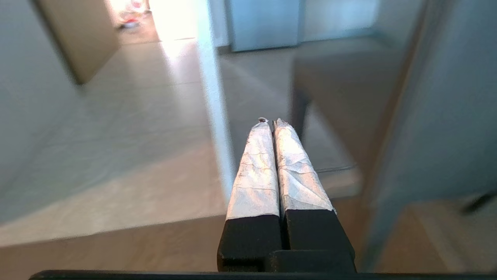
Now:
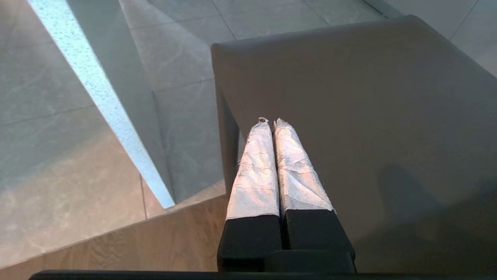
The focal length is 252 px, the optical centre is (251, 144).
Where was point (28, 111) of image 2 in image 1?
[136, 129]
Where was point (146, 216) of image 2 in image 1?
[212, 213]
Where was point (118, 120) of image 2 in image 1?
[216, 110]
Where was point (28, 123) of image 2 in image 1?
[135, 137]
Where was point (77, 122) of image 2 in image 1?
[169, 139]
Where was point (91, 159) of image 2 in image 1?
[175, 166]
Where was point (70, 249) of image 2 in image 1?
[150, 228]
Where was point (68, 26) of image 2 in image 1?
[207, 36]
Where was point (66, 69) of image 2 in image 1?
[167, 104]
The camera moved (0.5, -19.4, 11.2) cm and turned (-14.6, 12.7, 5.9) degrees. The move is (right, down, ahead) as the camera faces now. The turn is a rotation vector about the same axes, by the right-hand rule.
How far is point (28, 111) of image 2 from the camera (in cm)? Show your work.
In image 1: (136, 129)
Lens distortion: too large to triangulate
Depth by eye ~ 107.7 cm
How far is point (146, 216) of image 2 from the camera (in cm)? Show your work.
In image 1: (212, 213)
Lens distortion: small
Corrected for the turn = (212, 213) rotated by (14.6, -12.7, -5.9) degrees = (159, 156)
Parallax in y = 156 - 216 = -60 px
Pixels from centre = 156 - 144 = 12 px
Depth = (focal length * move down - pixels from centre * move ahead) / parallax = (252 * (-19.4) - 12 * 11.2) / (-60) = (-4888.8 - 134.4) / (-60) = -5023.2 / (-60) = 83.7 cm
